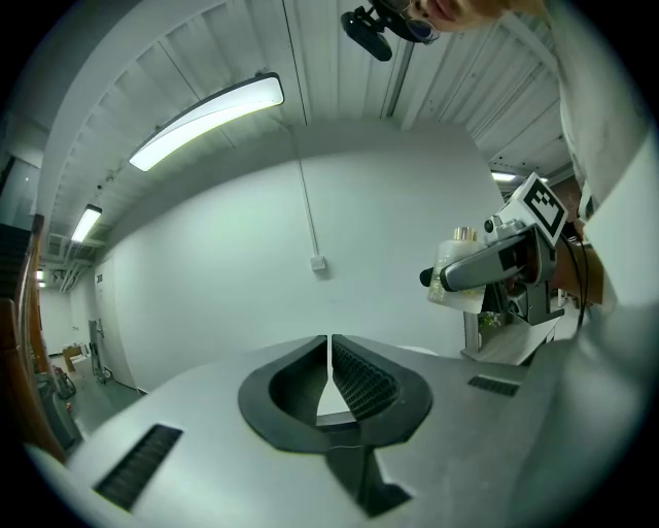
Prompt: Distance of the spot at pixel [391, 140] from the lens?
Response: 107.3 cm.

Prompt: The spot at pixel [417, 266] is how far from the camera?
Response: 98.7 cm, roughly.

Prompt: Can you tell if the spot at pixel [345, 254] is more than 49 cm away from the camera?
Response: yes

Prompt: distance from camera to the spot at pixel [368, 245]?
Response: Close to 100.9 cm.

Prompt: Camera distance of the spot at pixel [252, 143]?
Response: The depth is 111.1 cm.

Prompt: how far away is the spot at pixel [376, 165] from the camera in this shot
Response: That's 105.5 cm.

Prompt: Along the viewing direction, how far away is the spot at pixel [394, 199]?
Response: About 102.9 cm.

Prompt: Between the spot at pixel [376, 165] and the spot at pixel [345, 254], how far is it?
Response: I'd say 74.0 cm.

